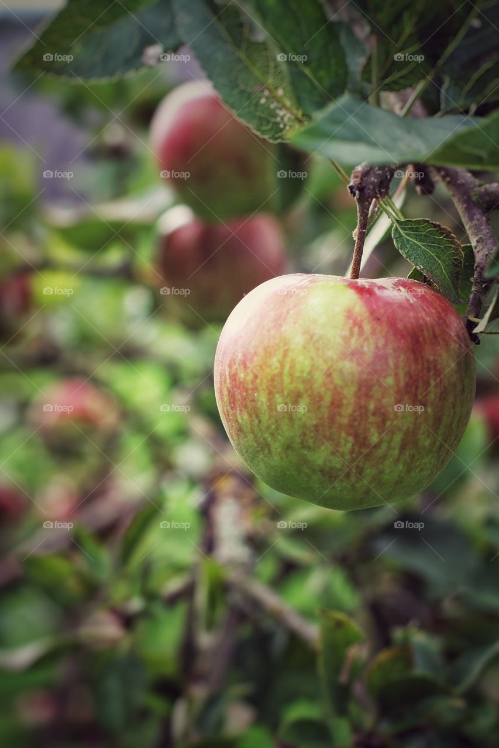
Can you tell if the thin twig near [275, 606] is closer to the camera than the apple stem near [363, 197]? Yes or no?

No.

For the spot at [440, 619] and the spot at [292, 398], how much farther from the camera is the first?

Around 27.2 cm deeper.

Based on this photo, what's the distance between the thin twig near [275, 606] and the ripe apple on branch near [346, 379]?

Close to 25.7 cm.

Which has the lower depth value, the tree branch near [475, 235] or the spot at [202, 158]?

The tree branch near [475, 235].

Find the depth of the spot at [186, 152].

That's 60.9 cm.

